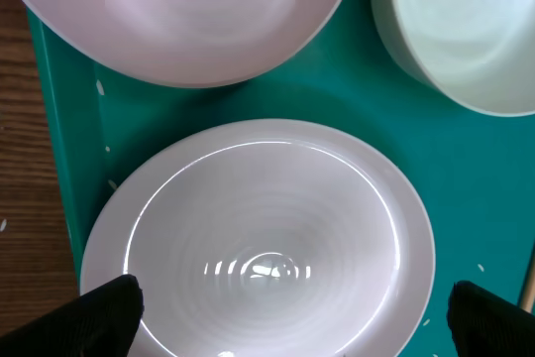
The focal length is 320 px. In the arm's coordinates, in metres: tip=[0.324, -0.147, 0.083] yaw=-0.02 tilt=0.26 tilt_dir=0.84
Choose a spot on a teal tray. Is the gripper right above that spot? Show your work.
Teal tray: pixel (477, 160)
Where the gripper would land: (267, 202)
Error right in the image ≈ 0.127 m
Error up in the image ≈ 0.020 m
Image right, in the arm's axes = (cos(yaw), sin(yaw)) = (cos(-0.02), sin(-0.02)) = (1.000, -0.020)
Image up, in the arm's axes = (-sin(yaw), cos(yaw)) = (0.020, 1.000)
Move = error right × image right + error up × image up = 0.127 × (1.000, -0.020) + 0.020 × (0.020, 1.000) = (0.127, 0.017) m
Goal = tip + move = (0.324, -0.147) + (0.127, 0.017) = (0.451, -0.130) m
Distance to move = √(0.127² + 0.017²) = 0.128 m
Lined up (within 0.02 m)? 0.128 ≥ 0.02, so no
